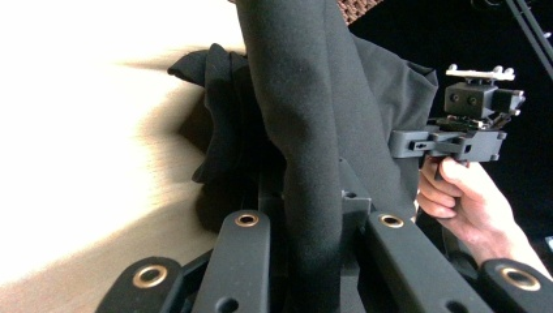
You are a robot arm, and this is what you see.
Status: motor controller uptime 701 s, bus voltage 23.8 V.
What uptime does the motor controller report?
The motor controller reports an uptime of 701 s.
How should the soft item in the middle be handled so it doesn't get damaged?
Grip it gently, without yanking
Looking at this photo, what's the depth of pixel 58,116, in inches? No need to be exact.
approx. 3 inches
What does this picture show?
A gripper's dark jaws are at a piece of black fabric over a pale, brightly lit surface, while a hand holds another gripper device on the right.
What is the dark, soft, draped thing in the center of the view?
A piece of cloth
